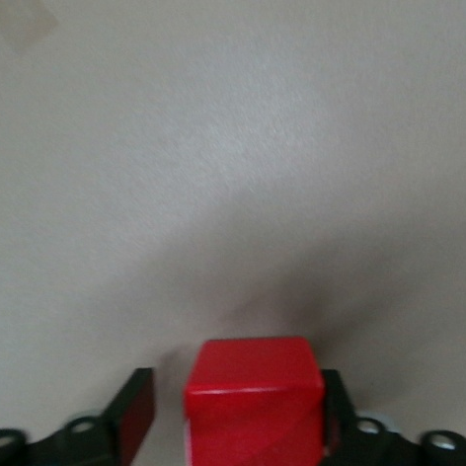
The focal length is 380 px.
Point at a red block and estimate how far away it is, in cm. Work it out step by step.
Position in the image: (254, 390)
Opposite edges: (185, 405), (322, 405)
Size in the image = 322 - 185 = 137 px
Actual size ≈ 4.6 cm
Depth = focal length × actual size / size in the image = 380 × 4.6 / 137 = 12.8 cm
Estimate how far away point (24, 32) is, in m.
0.159
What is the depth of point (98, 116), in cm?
16.3
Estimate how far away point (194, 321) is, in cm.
17.0
